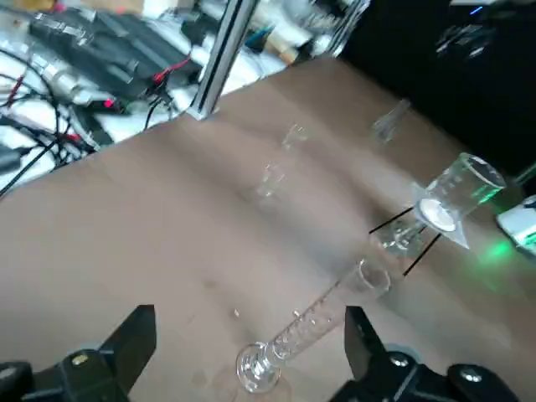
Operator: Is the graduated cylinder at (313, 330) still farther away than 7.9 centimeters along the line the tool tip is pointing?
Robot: Yes
